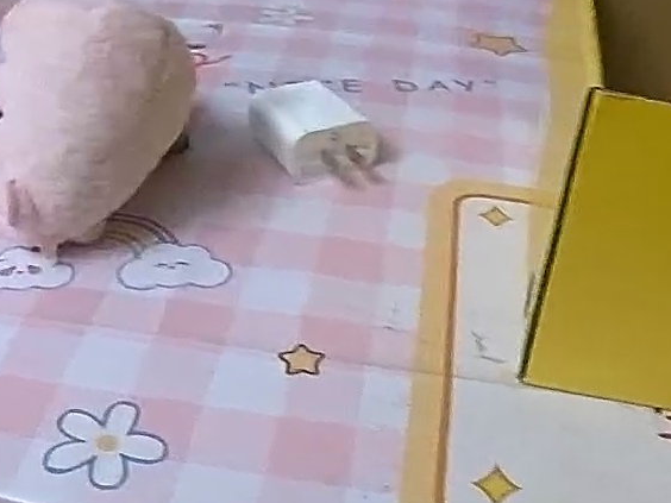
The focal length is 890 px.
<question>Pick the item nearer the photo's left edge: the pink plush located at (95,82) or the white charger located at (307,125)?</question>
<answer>The pink plush.</answer>
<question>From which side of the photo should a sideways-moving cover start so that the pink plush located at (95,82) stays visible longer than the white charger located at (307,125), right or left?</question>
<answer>Right.</answer>
